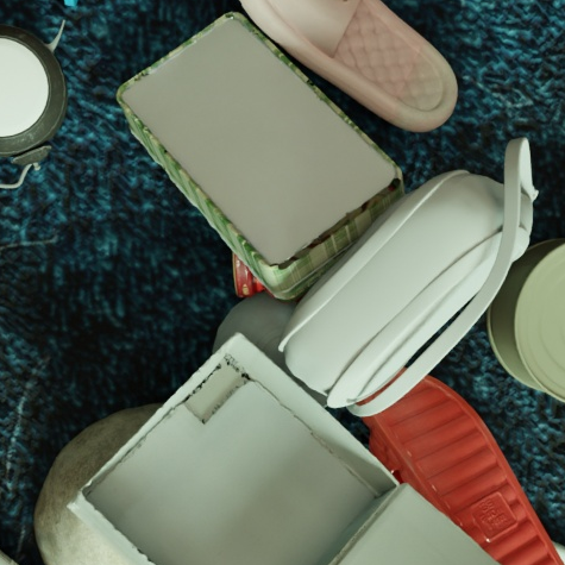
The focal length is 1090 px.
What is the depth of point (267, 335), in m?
0.81
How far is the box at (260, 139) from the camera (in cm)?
74.9
